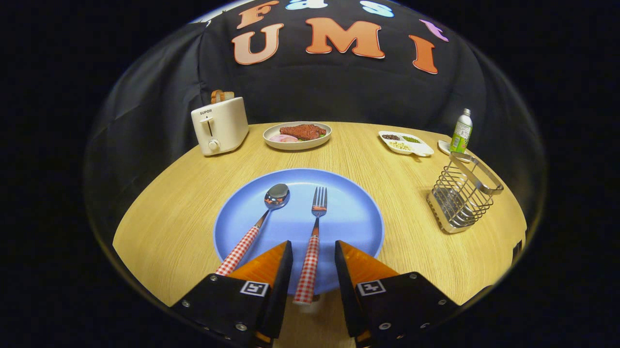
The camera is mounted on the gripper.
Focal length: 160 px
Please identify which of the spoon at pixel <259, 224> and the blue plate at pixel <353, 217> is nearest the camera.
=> spoon
